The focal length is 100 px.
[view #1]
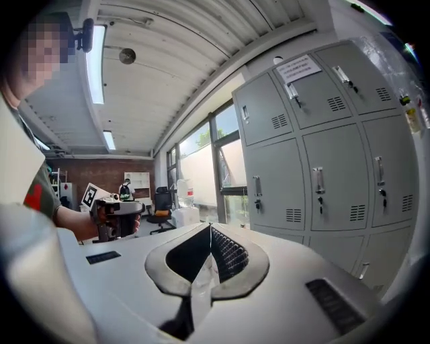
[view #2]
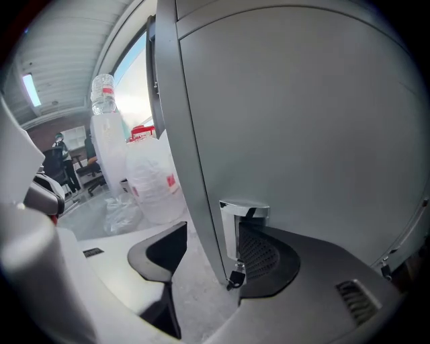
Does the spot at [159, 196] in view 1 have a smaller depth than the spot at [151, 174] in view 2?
nope
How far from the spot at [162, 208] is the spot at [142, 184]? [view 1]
around 1.94 m
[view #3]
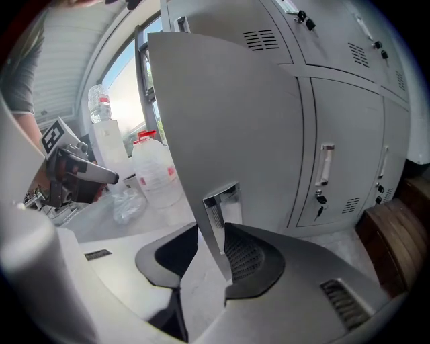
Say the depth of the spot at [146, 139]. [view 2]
around 0.41 m
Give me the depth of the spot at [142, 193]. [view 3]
around 0.75 m
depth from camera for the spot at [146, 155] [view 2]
around 0.40 m
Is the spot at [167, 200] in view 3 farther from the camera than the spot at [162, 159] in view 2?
yep
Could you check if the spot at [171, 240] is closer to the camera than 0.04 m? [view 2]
nope
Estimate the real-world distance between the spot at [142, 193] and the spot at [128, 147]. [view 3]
around 1.38 m
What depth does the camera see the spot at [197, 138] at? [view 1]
around 2.28 m
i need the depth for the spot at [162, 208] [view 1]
around 2.42 m
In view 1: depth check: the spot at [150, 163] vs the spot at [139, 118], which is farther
the spot at [150, 163]
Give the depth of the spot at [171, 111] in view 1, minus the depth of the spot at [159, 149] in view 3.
1.39 m
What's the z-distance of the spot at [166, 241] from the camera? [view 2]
around 0.06 m
